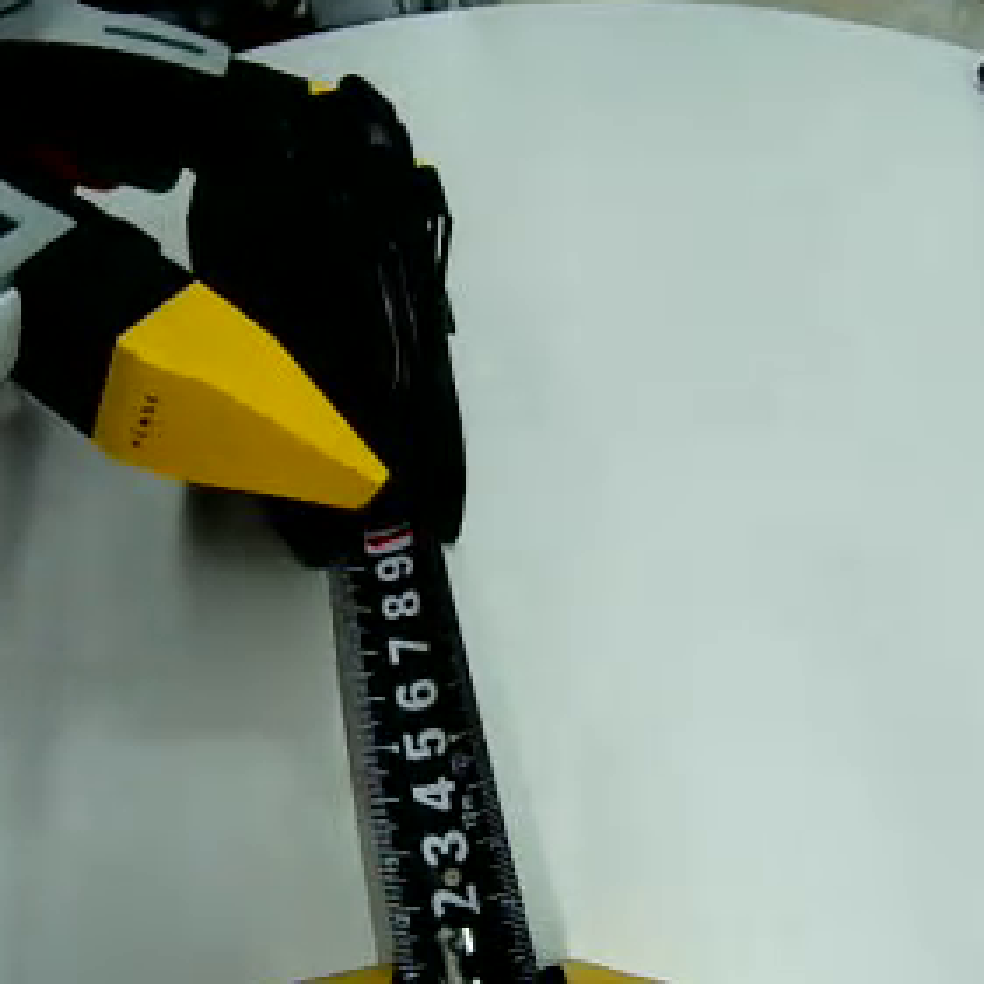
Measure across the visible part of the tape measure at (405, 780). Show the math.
True span: about 2.2 cm
Endpoints: (359, 790), (489, 763)
Span in pixels = sqrt((489 - 359)^2 + (790 - 763)^2) = 133 px
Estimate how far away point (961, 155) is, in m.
0.25
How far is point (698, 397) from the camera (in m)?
0.19
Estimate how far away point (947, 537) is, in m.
0.16
